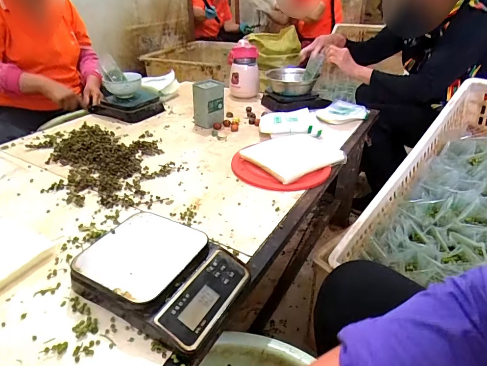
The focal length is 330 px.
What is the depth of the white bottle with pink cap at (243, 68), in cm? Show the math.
Opposite edges: (242, 38), (245, 98)
Physical size ≈ 22.2 cm
Apparent size = √((245 − 242)² + (98 − 38)²) = 60 px
Distance from the camera = focal length × physical size / apparent size = 330 × 22.2 / 60 = 122.1 cm
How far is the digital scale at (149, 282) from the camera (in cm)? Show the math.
Opposite edges: (85, 248), (219, 326)
Physical size ≈ 21.8 cm
Apparent size = √((219 − 85)² + (326 − 248)²) = 155 px
Distance from the camera = focal length × physical size / apparent size = 330 × 21.8 / 155 = 46.4 cm
